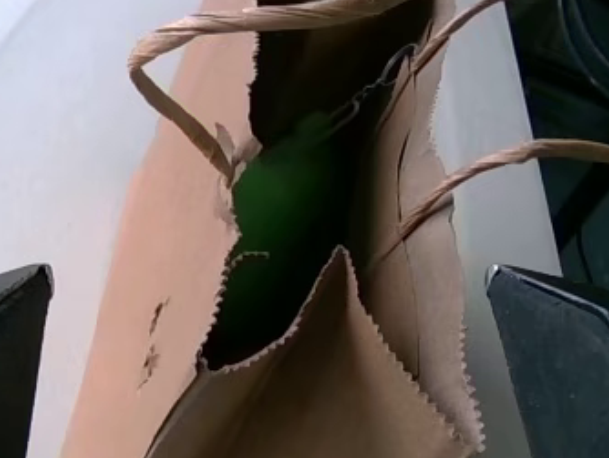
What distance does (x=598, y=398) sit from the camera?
0.260 ft

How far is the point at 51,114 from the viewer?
1.132ft

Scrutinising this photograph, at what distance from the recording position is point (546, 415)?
0.294 ft

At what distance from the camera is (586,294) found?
8.7 centimetres

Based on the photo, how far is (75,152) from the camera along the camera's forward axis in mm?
329

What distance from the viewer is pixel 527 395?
0.10 metres

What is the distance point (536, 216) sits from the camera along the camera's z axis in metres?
0.37
